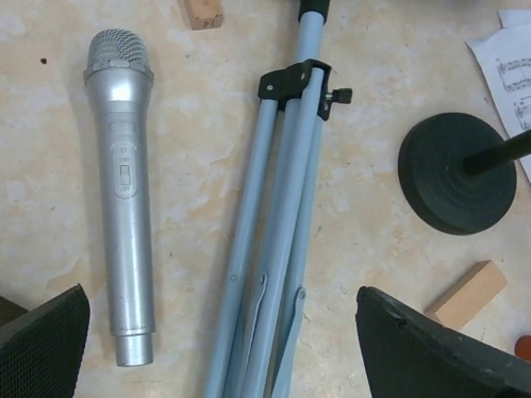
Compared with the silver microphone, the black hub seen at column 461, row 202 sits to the right in the photo.
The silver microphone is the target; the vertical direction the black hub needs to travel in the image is up.
